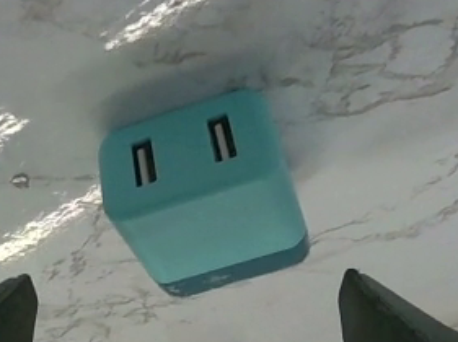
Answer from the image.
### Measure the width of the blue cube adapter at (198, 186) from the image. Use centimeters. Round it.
About 4 cm across.

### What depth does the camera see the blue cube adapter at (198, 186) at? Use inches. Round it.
It's 5 in away.

